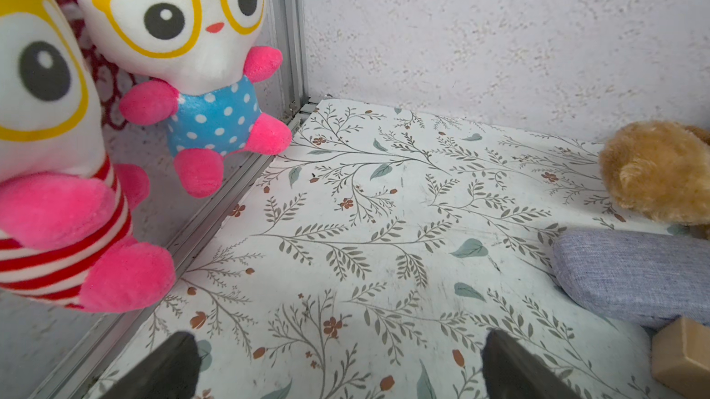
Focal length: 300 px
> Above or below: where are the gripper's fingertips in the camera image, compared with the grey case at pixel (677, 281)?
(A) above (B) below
(B)
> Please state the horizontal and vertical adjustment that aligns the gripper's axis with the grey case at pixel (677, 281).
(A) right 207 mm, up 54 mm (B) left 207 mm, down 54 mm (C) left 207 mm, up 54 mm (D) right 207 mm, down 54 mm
(D)
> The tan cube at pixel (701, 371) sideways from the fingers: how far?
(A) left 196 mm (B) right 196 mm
(B)
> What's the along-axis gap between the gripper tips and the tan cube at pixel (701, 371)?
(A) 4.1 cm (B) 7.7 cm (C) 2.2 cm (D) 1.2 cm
(A)
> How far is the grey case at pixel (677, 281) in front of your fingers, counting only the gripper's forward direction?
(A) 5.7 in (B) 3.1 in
(B)
